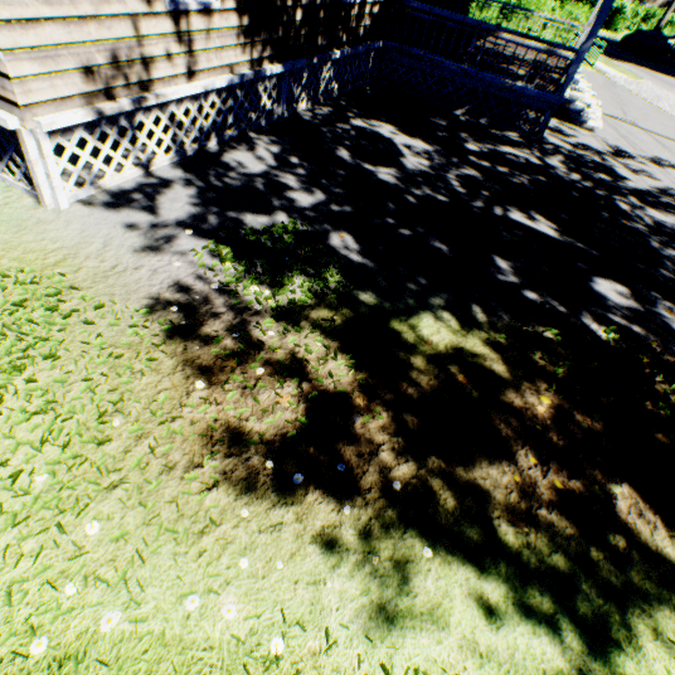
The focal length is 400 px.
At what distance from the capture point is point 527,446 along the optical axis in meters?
3.85

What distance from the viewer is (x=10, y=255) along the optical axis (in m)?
4.16

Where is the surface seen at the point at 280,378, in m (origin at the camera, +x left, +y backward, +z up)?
(0.54, -3.80, -0.37)

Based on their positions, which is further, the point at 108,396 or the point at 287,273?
the point at 287,273

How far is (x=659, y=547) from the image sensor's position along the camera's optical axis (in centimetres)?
345

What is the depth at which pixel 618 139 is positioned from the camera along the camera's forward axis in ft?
40.8

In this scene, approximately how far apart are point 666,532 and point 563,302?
9.73ft

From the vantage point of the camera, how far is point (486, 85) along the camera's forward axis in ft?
34.0

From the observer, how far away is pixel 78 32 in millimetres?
3997

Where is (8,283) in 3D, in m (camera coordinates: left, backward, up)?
(3.26, -3.90, 0.54)

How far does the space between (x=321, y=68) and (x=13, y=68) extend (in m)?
6.77

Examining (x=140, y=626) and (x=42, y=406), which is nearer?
(x=140, y=626)

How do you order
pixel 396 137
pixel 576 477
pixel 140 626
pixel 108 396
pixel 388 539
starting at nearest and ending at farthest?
pixel 140 626, pixel 388 539, pixel 108 396, pixel 576 477, pixel 396 137

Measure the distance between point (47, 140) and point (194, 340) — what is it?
2.86 m

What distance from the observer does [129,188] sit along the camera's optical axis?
541 centimetres

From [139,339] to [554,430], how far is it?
4107 mm

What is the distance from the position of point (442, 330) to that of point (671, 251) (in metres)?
5.85

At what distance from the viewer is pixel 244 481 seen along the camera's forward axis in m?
3.11

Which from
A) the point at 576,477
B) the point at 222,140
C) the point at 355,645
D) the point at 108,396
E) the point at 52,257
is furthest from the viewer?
the point at 222,140

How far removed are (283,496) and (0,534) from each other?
70.6 inches

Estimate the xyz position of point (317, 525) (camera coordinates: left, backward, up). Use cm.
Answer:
(15, -301, -136)

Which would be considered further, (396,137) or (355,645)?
(396,137)

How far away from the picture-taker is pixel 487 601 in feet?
9.55
